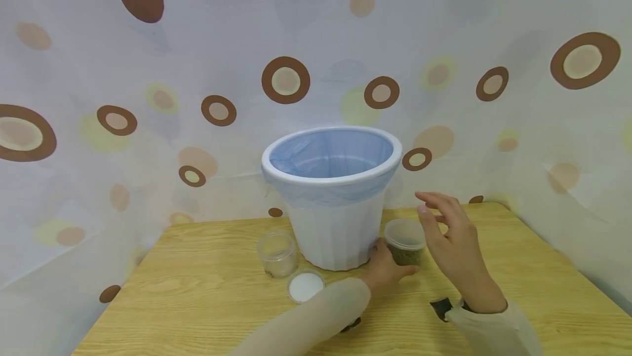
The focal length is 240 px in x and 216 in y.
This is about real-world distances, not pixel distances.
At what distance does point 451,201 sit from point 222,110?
47.0 cm

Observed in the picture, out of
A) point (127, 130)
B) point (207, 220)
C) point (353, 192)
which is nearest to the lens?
point (353, 192)

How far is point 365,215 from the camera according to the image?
0.446 metres

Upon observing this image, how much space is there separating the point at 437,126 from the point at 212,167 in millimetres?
562

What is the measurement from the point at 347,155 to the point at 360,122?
0.291ft

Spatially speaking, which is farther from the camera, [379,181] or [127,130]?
[127,130]

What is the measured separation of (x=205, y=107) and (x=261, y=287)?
44.7 centimetres

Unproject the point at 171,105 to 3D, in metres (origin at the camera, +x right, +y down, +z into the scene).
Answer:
(-0.311, -0.183, 0.549)

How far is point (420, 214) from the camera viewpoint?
328 mm

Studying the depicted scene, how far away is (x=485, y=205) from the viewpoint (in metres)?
0.704

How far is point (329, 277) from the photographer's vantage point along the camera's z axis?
1.778ft

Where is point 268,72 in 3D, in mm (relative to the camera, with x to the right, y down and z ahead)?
(-83, -238, 495)

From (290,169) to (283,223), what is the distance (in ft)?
0.770

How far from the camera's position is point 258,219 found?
728 millimetres

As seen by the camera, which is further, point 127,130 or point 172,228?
point 172,228

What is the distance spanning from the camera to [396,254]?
51.8 centimetres

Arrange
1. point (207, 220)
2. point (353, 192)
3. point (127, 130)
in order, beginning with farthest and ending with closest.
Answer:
point (207, 220)
point (127, 130)
point (353, 192)

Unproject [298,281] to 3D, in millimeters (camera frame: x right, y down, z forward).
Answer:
(-25, 249, 536)

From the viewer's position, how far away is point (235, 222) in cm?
72.9

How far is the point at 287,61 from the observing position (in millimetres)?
488

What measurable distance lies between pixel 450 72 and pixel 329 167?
336 mm

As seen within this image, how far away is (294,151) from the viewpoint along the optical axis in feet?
1.830
